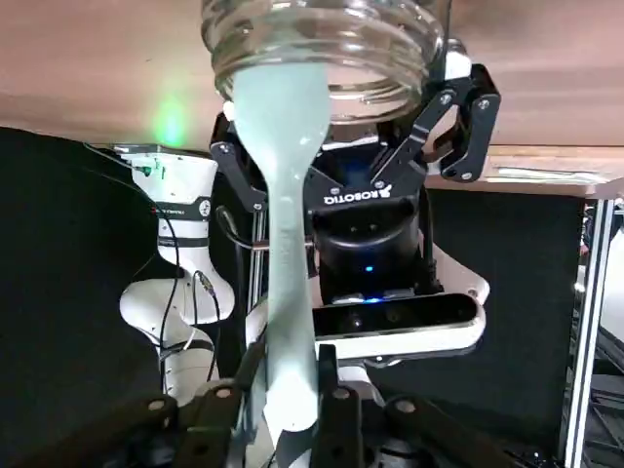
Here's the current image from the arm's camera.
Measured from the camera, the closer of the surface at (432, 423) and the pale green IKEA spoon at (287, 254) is the surface at (432, 423).
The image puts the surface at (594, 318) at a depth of 1094 mm.
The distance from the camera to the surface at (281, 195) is 143 mm.
